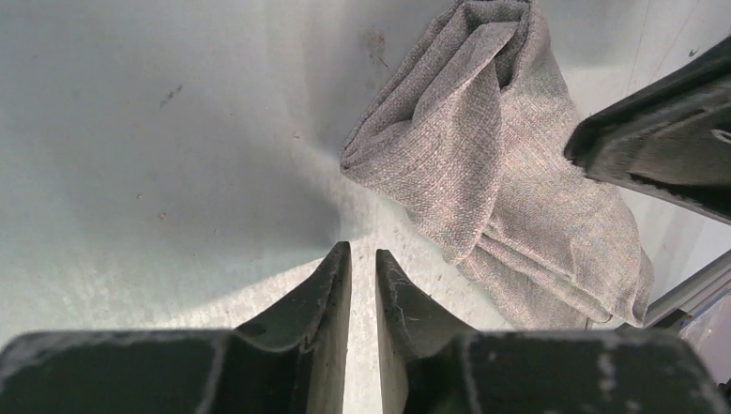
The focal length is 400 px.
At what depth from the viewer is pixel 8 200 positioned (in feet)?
0.308

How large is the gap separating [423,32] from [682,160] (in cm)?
9.0

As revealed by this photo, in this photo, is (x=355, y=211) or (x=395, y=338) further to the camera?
(x=355, y=211)

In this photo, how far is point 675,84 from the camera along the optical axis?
11.8cm

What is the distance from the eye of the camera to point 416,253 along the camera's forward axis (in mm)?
181

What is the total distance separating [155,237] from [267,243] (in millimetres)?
35

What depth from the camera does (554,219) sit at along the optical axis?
0.191 m

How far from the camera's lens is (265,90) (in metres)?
0.117

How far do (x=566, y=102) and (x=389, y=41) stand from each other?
77 mm

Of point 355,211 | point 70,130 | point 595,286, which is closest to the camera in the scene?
point 70,130

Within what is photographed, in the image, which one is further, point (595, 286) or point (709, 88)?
point (595, 286)

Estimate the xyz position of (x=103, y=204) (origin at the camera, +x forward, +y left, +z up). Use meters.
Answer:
(0.105, 0.069, 0.001)

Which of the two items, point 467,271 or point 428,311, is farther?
point 467,271

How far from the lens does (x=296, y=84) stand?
121 millimetres

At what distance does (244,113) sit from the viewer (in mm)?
116

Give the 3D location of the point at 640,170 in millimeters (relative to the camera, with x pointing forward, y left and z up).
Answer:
(121, -83, 11)

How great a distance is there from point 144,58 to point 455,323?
0.312 ft

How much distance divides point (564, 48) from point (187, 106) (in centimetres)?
16.4

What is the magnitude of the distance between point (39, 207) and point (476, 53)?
126mm

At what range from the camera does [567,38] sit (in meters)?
0.181

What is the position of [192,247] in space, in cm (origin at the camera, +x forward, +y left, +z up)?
(12.3, 5.3, -1.2)

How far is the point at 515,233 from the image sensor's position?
0.176m

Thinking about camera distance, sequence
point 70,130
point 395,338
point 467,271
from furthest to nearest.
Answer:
point 467,271 → point 70,130 → point 395,338
